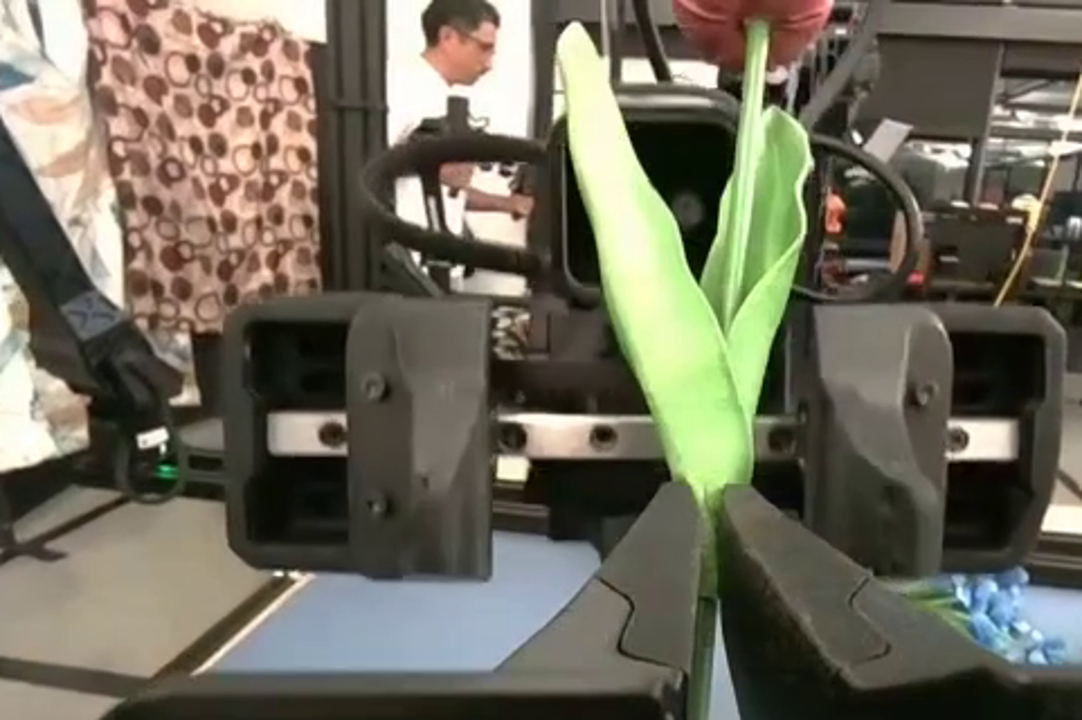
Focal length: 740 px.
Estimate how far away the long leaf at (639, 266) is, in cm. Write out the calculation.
Actual size ≈ 1.5 cm
Edge pixels: (603, 282), (682, 249)
Apparent size = sqrt((682 - 603)^2 + (282 - 249)^2) = 86 px
Depth = focal length * actual size / apparent size = 740 * 1.5 / 86 = 12.9 cm
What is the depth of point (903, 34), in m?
4.32
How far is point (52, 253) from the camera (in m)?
0.62
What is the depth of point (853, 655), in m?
0.06
